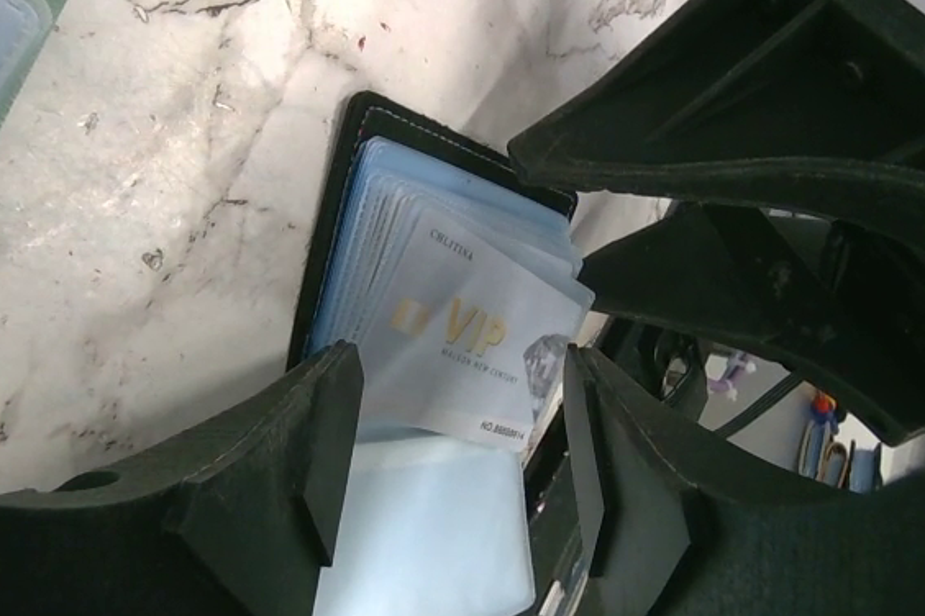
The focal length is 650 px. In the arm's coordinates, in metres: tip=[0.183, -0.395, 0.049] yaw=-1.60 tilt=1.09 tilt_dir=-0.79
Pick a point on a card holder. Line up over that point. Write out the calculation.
Card holder: at (373, 115)
Spot straight below the gripper: (390, 345)
Gap right in the image ≈ 0.000 m
Gap up in the image ≈ 0.057 m
Image right, in the arm's axes = (cos(yaw), sin(yaw)) = (cos(-1.60), sin(-1.60)) = (-0.029, -1.000)
Image up, in the arm's axes = (-sin(yaw), cos(yaw)) = (1.000, -0.029)
Move = gap right · image right + gap up · image up = 0.000 · (-0.029, -1.000) + 0.057 · (1.000, -0.029) = (0.057, -0.002) m
Goal = tip + move = (0.183, -0.395) + (0.057, -0.002) = (0.240, -0.397) m
Length of the move = √(0.057² + (-0.002)²) = 0.057 m
Lined up already (within 0.02 m)? 0.057 ≥ 0.02, so no
